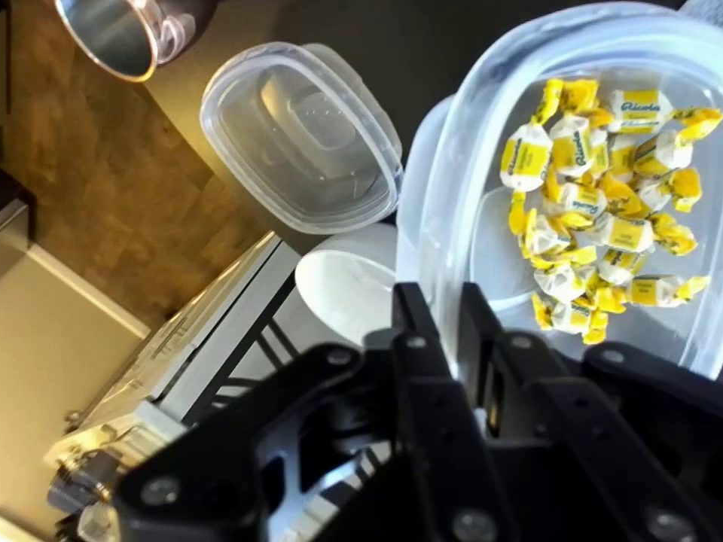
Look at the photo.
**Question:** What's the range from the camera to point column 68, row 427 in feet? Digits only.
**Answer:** 10

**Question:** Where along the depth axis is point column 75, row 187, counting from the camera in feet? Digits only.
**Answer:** 8

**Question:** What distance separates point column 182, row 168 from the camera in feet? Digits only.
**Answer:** 7

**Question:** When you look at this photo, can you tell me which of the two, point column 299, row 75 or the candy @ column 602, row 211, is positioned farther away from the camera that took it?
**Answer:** point column 299, row 75

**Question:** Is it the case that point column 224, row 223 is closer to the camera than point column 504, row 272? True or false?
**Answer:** false

